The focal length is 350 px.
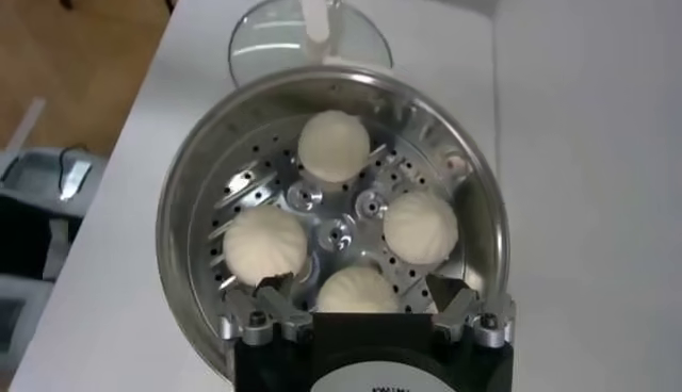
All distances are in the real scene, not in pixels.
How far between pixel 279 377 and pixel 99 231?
0.449 metres

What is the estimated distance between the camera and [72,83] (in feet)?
4.286

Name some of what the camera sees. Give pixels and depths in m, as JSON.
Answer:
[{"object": "buns", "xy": [334, 145], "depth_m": 0.345}]

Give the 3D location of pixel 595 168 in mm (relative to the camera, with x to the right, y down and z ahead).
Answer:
(458, -52, 633)

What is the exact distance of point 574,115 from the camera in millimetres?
670

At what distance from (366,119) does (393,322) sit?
29.0 cm

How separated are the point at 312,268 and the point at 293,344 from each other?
200 mm

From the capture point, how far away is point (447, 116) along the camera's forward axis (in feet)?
1.130

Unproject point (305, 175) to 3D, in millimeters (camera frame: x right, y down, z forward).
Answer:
(-43, -24, 375)

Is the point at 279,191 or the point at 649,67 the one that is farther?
the point at 649,67

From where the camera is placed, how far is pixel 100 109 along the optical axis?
4.237 ft

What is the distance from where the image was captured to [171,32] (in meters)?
0.585

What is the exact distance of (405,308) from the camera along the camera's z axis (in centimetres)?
34.7

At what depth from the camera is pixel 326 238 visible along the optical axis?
35.7 cm

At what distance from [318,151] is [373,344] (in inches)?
9.28

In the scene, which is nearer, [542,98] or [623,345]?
[623,345]

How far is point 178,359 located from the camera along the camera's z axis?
424 millimetres

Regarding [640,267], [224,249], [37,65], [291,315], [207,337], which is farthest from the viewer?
[37,65]
